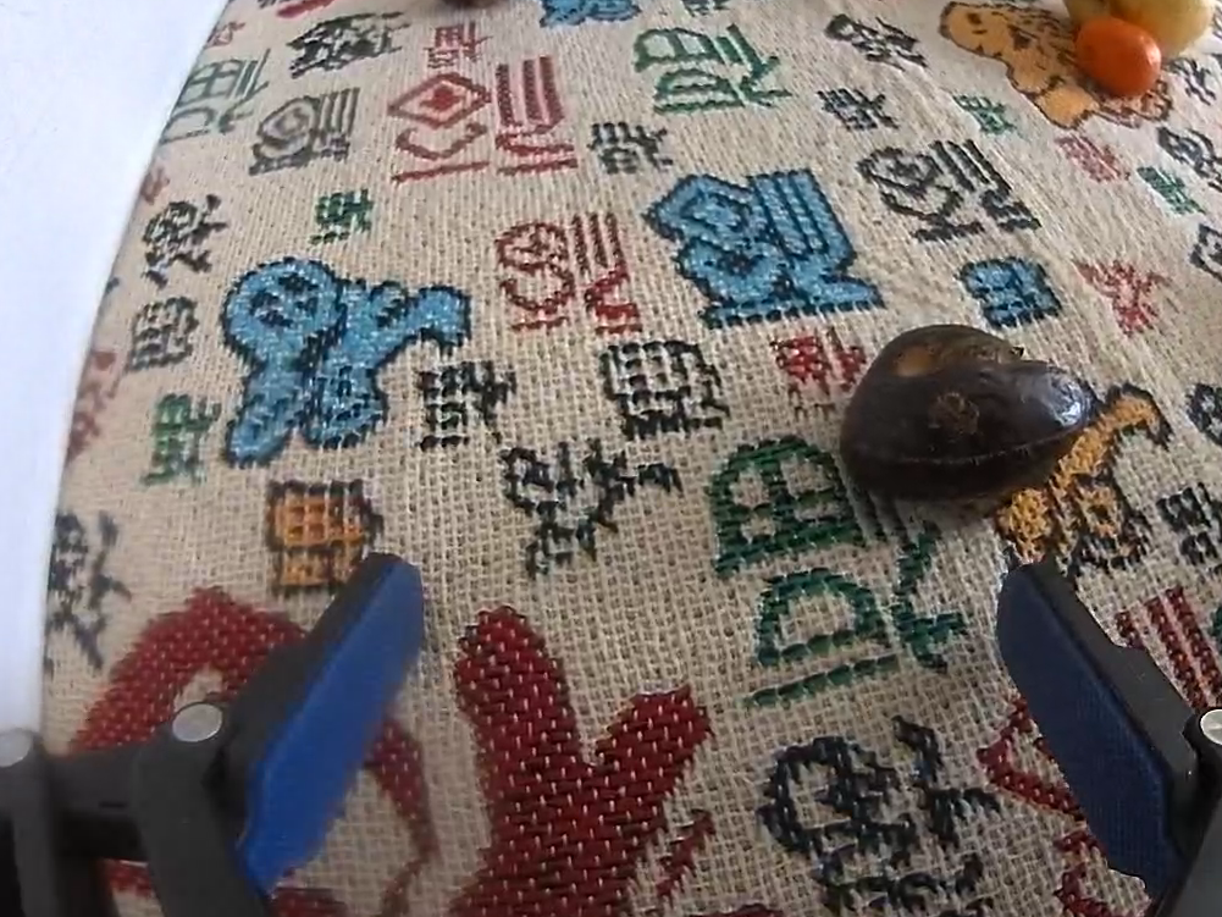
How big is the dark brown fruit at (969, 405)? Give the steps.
Actual span: about 3.0 cm
Edges: (923, 499), (1003, 339)
Span in pixels = sqrt((1003 - 923)^2 + (499 - 339)^2) = 179 px
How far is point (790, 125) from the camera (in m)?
0.20
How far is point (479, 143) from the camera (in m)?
0.19
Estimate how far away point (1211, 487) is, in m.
0.13
